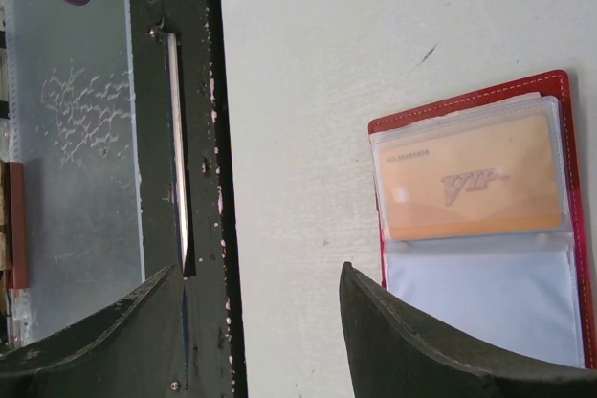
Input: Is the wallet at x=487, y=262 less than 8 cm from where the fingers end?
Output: No.
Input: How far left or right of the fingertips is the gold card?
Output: 11 cm to the right.
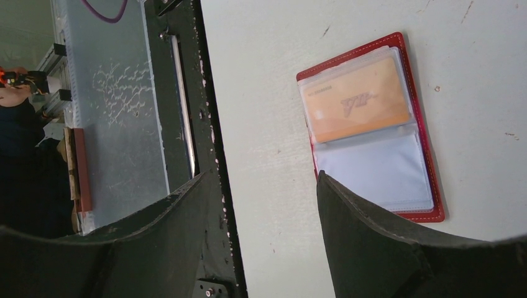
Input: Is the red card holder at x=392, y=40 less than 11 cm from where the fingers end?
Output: No.
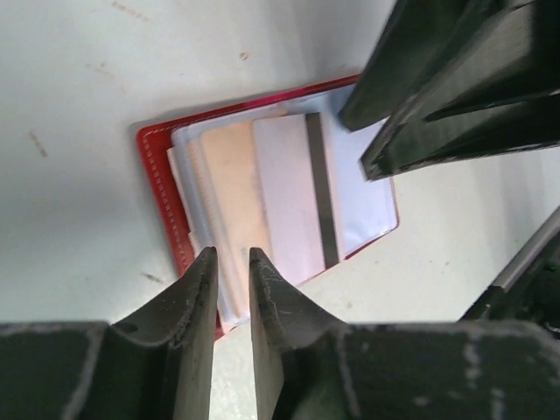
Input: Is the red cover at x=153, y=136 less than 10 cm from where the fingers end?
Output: Yes.
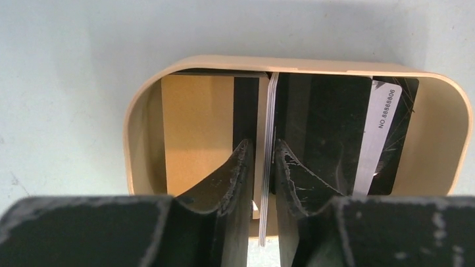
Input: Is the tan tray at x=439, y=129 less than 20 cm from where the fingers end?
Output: Yes.
